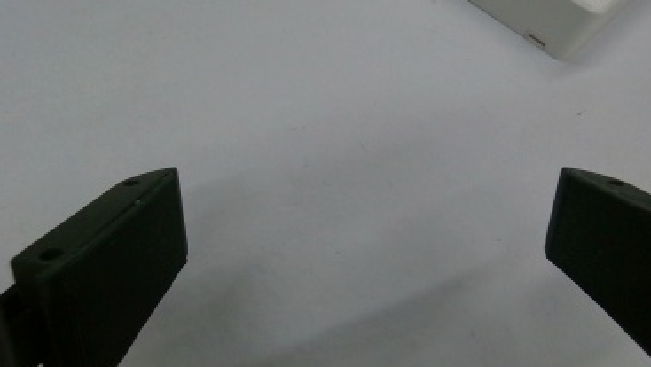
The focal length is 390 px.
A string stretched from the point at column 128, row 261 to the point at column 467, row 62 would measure 143 mm.
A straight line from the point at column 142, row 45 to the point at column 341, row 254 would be 115 mm long.
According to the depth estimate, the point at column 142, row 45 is 154 mm from the camera.
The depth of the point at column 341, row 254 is 118 mm.
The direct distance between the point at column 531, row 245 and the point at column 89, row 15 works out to 191 mm.
